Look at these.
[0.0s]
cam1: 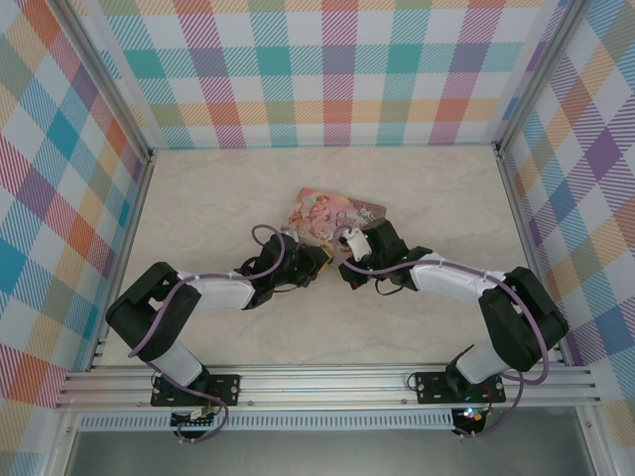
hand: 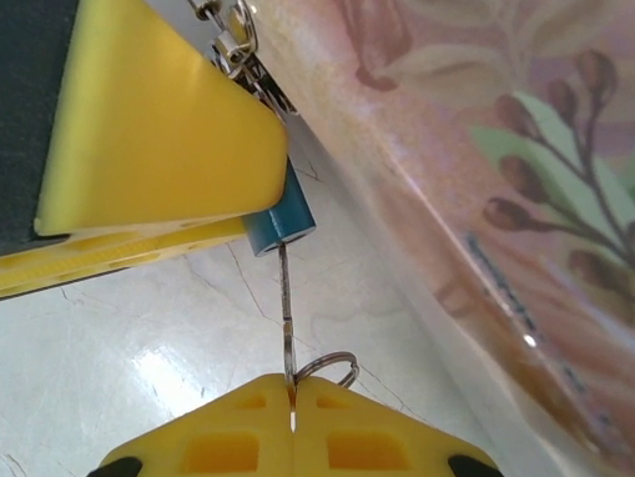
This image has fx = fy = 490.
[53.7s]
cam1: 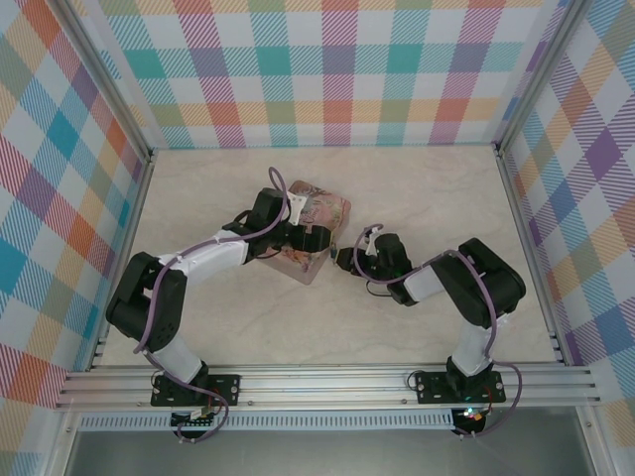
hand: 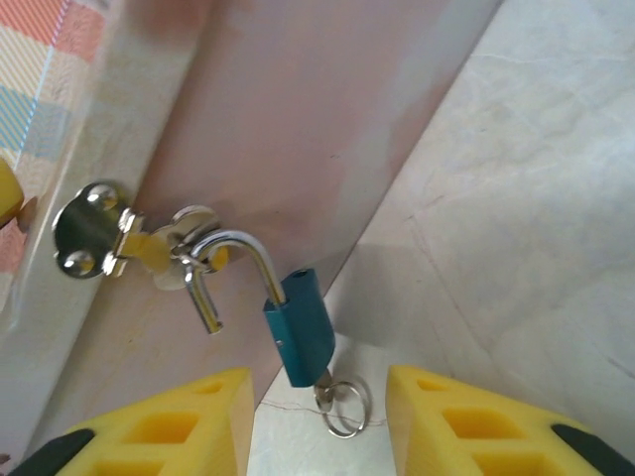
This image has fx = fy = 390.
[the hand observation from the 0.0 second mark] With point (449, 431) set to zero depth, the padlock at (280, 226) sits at -66 mm.
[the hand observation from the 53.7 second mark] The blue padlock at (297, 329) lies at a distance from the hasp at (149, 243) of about 44 mm.
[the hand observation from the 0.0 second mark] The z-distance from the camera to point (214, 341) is 174 mm.
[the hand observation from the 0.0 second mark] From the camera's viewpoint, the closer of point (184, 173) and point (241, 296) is point (184, 173).
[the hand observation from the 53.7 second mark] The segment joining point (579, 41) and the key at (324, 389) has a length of 114 mm.
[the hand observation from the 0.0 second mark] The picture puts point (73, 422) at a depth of 185 mm.
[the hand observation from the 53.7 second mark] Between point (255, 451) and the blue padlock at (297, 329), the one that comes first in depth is the blue padlock at (297, 329).
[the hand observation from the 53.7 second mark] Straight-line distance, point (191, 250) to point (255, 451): 92 mm.
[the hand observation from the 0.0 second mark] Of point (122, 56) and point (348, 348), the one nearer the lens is point (122, 56).
